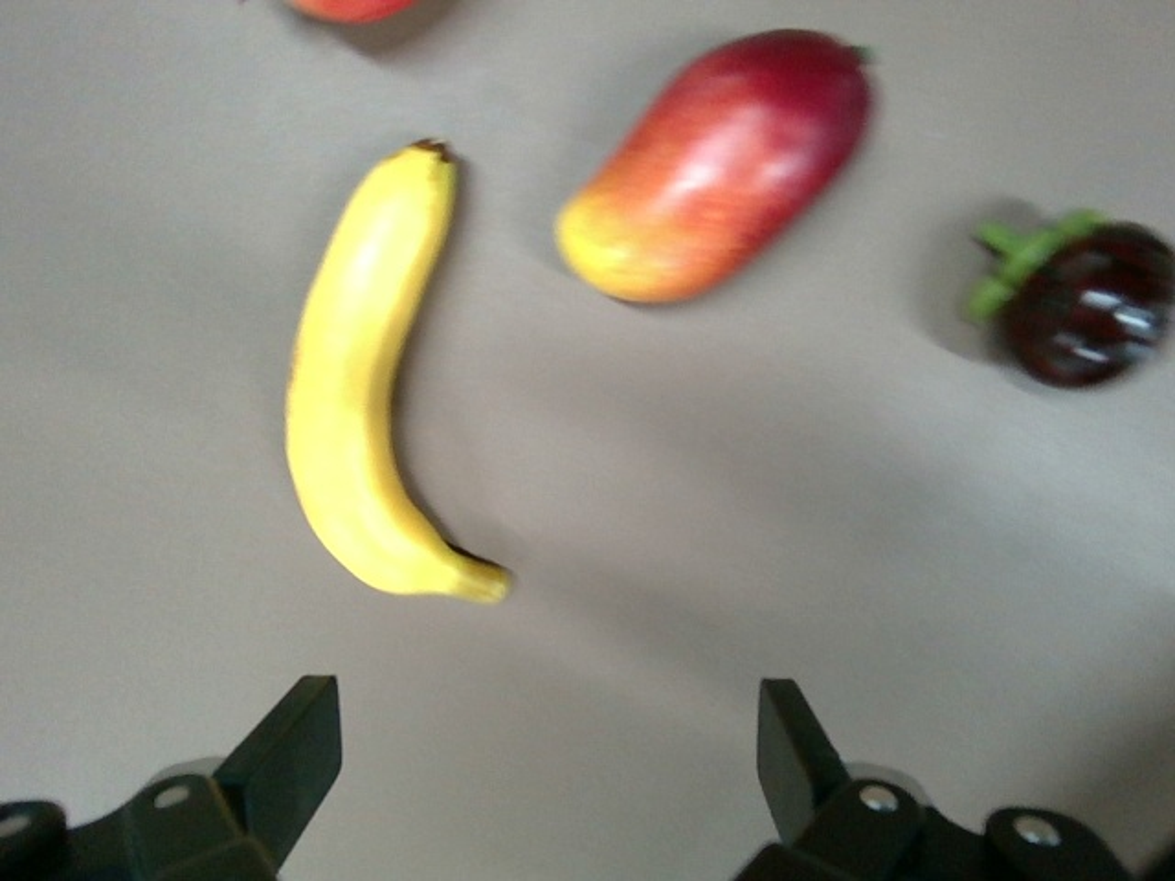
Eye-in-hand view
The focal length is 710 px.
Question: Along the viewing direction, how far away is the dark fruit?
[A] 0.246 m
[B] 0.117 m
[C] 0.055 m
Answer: [A]

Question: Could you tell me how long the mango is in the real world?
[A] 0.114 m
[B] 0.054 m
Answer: [A]

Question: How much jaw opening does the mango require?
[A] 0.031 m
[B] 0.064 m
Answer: [B]

